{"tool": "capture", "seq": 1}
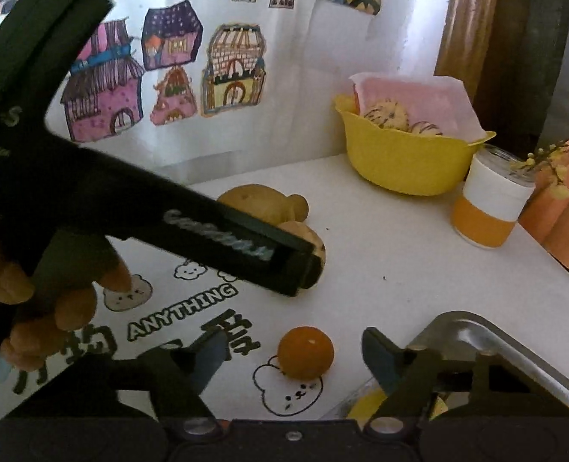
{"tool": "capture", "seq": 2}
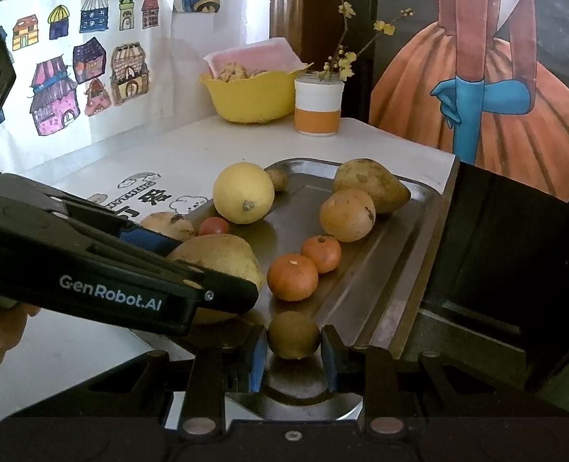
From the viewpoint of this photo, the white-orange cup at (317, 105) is 501 mm away.
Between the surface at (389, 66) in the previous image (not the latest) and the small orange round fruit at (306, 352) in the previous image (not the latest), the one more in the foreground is the small orange round fruit at (306, 352) in the previous image (not the latest).
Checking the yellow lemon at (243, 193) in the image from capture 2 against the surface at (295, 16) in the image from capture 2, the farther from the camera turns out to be the surface at (295, 16) in the image from capture 2.
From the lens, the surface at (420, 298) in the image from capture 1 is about 251 mm away.
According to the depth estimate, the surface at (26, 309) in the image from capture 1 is 96 mm from the camera.
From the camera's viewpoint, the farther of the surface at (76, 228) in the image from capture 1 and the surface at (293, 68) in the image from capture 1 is the surface at (293, 68) in the image from capture 1.
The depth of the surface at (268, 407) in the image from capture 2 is 133 mm.
